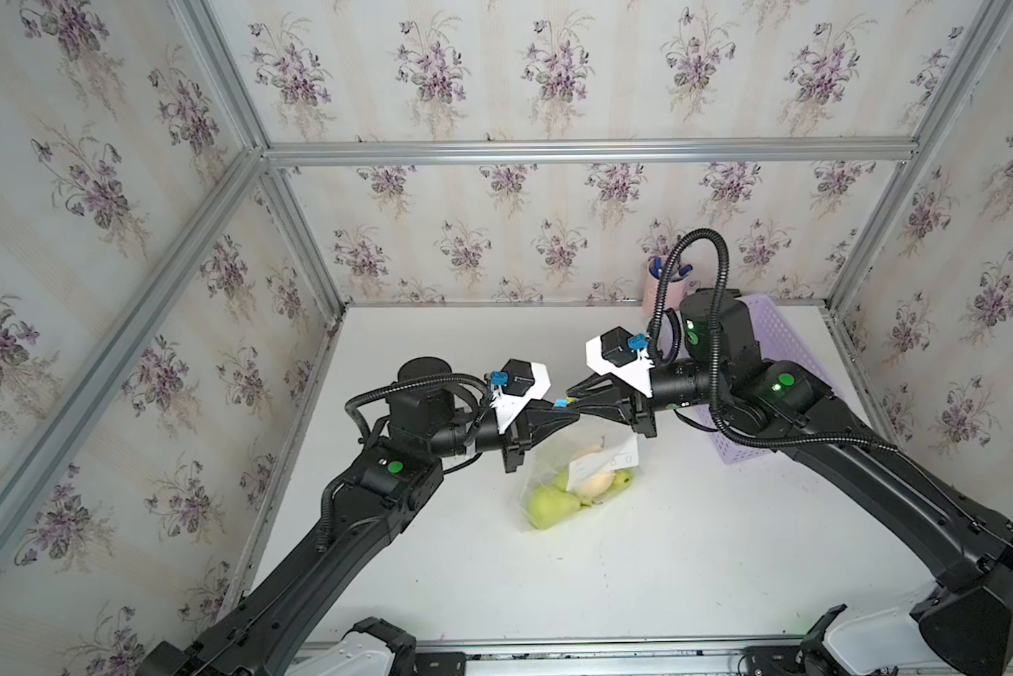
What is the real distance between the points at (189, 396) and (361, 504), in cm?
48.5
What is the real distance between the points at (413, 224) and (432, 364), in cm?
63.1
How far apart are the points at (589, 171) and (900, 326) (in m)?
0.704
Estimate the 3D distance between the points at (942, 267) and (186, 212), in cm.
127.0
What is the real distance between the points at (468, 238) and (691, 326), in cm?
72.0
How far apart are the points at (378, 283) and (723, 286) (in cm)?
93.8
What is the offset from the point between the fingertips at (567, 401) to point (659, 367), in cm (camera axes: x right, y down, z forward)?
10.2, -4.3, -6.4
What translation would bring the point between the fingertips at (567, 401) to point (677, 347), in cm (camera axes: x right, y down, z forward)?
12.5, -6.5, -4.2
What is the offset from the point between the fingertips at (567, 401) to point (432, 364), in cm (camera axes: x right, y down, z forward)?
-14.7, -4.6, -6.7
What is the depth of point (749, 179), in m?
1.046
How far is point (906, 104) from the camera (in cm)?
93.1
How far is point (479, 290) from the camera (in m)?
1.237
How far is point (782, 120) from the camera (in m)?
0.961
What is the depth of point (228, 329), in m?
0.894
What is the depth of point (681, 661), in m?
0.779
